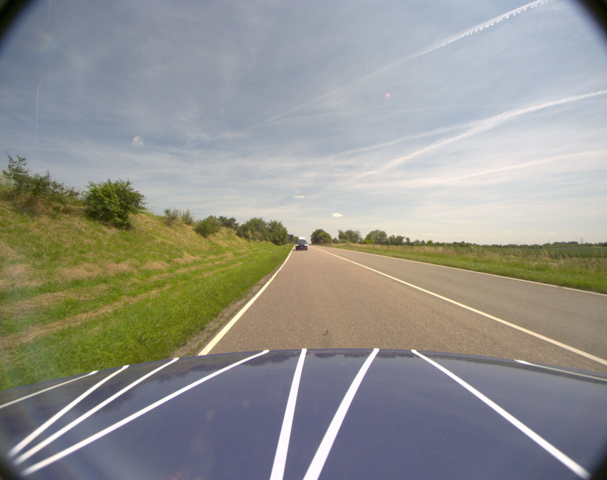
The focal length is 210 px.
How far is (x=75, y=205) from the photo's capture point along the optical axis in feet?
28.9

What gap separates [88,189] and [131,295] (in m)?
7.21

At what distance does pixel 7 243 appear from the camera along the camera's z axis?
18.4ft

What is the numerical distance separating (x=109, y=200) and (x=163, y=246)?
296 centimetres

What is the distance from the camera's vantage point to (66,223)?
8.06 m

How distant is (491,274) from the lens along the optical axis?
8.73m

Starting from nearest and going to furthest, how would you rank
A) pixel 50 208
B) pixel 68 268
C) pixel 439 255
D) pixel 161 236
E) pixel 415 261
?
pixel 68 268, pixel 50 208, pixel 161 236, pixel 415 261, pixel 439 255

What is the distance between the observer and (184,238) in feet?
47.0

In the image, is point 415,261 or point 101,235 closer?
point 101,235

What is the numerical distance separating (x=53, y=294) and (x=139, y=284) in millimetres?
2110

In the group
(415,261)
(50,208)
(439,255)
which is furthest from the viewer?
(439,255)

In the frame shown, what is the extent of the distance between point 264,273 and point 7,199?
8.76m

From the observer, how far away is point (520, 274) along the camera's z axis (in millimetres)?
8262

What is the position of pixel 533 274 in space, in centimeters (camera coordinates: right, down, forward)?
(900, 126, 840)

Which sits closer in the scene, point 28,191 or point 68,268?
point 68,268

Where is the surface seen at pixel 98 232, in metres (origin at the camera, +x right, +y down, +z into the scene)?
(-8.42, -0.42, 8.72)

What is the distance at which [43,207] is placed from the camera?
7.65 metres

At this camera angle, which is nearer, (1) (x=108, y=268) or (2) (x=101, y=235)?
(1) (x=108, y=268)

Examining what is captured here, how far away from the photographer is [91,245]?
7725 millimetres

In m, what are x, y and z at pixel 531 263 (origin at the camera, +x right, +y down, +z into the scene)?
(10.81, 1.02, 10.17)

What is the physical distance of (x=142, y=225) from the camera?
12.1 meters

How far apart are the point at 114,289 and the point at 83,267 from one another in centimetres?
128

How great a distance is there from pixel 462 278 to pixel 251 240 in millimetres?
28445
